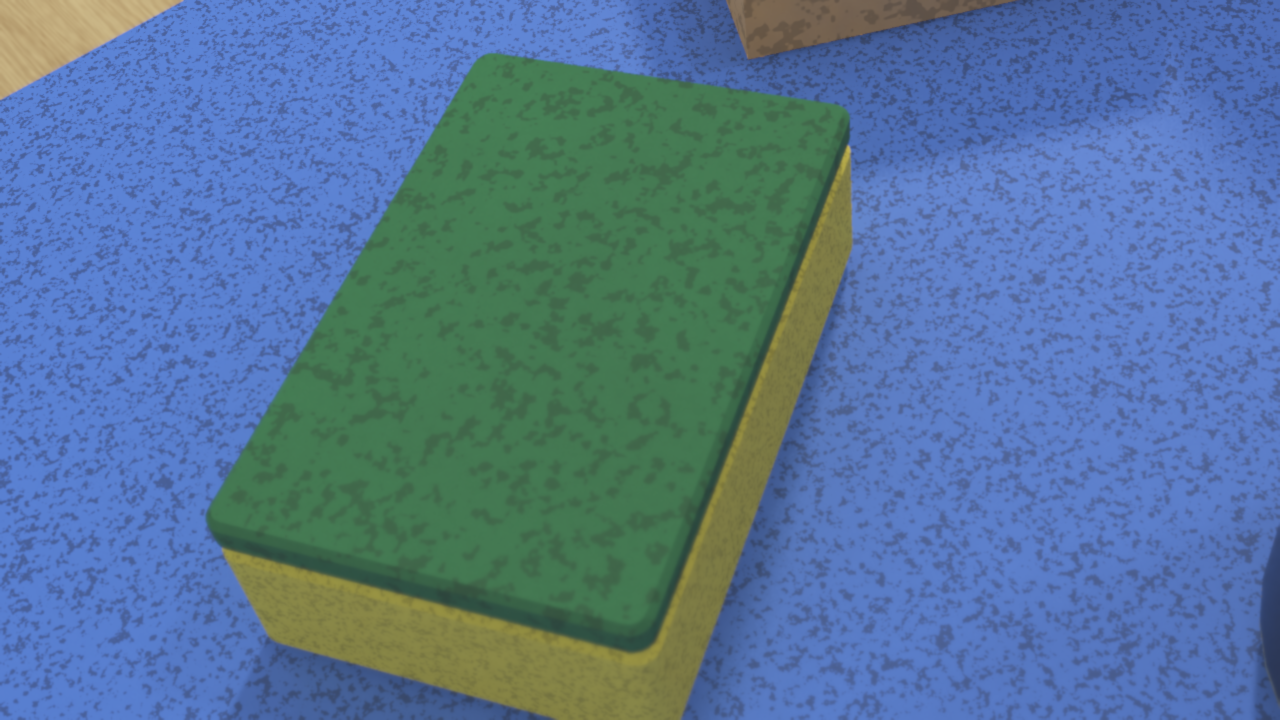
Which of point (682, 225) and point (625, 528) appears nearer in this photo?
point (625, 528)

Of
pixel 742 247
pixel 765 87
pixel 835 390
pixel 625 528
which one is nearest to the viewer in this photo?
pixel 625 528

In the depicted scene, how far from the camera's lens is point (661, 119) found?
25.3 cm

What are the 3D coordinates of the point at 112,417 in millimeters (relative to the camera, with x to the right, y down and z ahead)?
(-84, 9, 268)

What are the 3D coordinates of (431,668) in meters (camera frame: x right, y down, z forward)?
(-0.028, 0.041, 0.224)

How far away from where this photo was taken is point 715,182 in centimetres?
24.3

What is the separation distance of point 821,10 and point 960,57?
0.026 meters

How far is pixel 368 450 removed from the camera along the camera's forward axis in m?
0.219

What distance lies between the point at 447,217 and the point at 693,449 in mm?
57

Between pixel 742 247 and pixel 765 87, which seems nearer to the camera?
pixel 742 247

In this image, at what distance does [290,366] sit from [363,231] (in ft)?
0.100

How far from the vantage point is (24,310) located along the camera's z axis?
28.6 centimetres

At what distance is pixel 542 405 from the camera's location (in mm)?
220

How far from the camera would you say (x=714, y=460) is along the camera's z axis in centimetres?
21.2

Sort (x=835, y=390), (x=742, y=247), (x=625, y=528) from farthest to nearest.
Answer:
1. (x=835, y=390)
2. (x=742, y=247)
3. (x=625, y=528)

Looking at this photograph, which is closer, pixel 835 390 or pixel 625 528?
pixel 625 528

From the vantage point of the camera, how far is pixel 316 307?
0.278 meters

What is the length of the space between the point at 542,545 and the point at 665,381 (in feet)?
0.094

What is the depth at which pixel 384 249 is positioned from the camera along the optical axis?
242mm

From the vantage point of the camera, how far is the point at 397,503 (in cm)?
21.3

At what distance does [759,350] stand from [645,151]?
0.136 feet

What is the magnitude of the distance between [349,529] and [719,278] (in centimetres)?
6.1

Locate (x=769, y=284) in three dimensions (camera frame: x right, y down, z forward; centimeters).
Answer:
(1.8, -1.0, 22.9)
